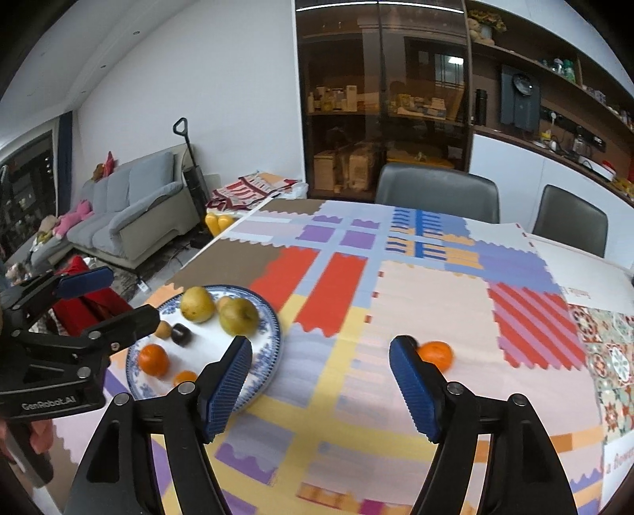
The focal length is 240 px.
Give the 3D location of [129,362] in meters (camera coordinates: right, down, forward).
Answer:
(-0.249, 0.117, 0.230)

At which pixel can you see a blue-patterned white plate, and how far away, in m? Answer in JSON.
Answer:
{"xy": [274, 337], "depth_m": 0.275}

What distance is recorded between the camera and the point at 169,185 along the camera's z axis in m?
1.628

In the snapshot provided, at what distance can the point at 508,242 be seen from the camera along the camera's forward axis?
17.98 inches

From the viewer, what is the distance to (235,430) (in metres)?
0.193

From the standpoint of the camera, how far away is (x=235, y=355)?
0.097 metres

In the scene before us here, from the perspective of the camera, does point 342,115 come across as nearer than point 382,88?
No

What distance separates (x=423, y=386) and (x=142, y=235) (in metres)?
2.001

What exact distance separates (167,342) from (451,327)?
379 millimetres

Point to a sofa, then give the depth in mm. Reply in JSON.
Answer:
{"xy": [131, 214], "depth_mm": 1303}

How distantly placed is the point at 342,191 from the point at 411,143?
1.586 ft

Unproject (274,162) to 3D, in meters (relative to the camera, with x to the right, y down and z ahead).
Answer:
(-0.328, -0.786, 1.592)

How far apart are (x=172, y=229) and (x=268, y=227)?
1727 millimetres

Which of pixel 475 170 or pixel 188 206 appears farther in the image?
pixel 188 206

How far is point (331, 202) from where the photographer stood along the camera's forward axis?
0.644 meters

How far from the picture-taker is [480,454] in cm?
14.8

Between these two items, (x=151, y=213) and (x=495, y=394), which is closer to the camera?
(x=495, y=394)

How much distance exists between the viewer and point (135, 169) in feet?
5.808

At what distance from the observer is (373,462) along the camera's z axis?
0.542 feet

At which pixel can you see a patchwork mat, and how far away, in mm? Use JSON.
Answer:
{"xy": [428, 285], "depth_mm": 354}
